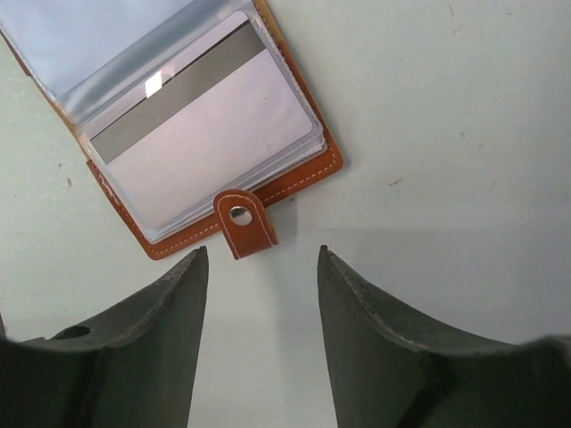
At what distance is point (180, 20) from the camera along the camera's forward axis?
15.0 cm

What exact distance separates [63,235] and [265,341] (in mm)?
116

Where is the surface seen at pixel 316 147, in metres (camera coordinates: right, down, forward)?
(0.012, -0.027, 0.159)

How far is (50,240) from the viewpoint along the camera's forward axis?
0.622ft

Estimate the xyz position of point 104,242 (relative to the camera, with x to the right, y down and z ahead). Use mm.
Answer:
(-91, 14, 188)

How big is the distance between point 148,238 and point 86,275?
48 millimetres

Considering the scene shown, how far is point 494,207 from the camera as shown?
17.3 centimetres

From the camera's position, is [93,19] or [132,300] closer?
[132,300]

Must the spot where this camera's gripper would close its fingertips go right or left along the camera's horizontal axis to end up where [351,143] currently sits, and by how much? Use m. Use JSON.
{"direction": "right", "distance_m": 0.038}

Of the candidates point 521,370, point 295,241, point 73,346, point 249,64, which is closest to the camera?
point 521,370

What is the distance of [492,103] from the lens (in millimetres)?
161

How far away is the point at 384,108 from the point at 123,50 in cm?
11.1

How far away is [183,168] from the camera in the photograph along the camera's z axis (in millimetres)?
163

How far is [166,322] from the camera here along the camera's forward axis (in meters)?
0.08

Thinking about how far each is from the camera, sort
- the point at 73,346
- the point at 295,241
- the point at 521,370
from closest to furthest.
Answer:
1. the point at 521,370
2. the point at 73,346
3. the point at 295,241

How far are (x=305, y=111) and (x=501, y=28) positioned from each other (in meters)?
0.08

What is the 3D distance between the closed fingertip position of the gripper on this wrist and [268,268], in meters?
0.04

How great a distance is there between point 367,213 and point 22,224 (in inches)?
6.76

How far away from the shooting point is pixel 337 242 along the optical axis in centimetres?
18.1

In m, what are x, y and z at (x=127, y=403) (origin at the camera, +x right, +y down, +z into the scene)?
(-0.026, 0.031, 0.060)

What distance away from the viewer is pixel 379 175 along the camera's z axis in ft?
0.56

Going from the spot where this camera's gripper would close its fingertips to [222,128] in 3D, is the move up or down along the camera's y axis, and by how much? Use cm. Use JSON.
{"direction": "up", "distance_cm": 5.2}

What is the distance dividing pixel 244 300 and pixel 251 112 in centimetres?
9.2

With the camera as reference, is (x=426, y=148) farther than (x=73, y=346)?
Yes

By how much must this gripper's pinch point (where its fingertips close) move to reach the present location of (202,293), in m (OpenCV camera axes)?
(-0.019, 0.010, -0.019)

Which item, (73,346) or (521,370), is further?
(73,346)

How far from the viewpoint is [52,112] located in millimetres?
172
